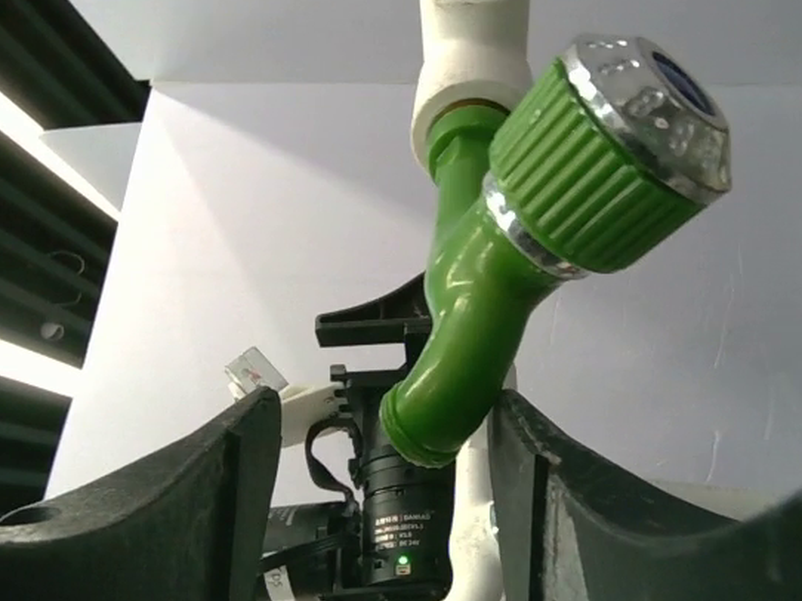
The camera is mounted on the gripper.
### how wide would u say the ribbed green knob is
~0.038 metres

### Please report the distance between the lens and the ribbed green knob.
~0.102 metres

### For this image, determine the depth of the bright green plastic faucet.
~0.107 metres

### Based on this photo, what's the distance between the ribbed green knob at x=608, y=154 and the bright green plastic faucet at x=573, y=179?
~0.007 metres

